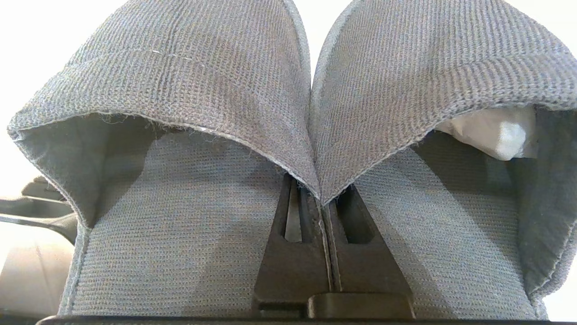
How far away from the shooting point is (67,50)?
484 mm

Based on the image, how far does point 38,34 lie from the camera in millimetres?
480

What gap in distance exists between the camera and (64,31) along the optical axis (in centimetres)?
48.1

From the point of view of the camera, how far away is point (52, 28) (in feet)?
1.573
